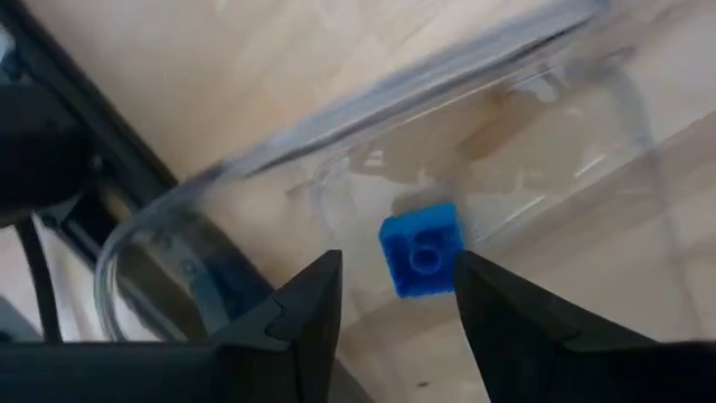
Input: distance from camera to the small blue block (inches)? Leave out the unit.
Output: 5.8
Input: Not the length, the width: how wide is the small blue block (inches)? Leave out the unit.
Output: 1.3
